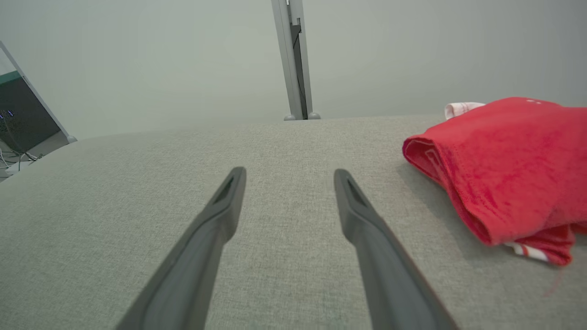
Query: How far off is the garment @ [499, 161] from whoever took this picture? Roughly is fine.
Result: around 163 millimetres
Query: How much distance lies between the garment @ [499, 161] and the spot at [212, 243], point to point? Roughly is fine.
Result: around 204 millimetres
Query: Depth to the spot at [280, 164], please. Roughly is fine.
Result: around 287 millimetres
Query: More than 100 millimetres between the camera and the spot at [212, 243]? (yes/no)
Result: no
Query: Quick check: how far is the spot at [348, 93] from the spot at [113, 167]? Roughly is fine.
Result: around 581 millimetres
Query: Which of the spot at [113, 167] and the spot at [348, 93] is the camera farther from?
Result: the spot at [348, 93]
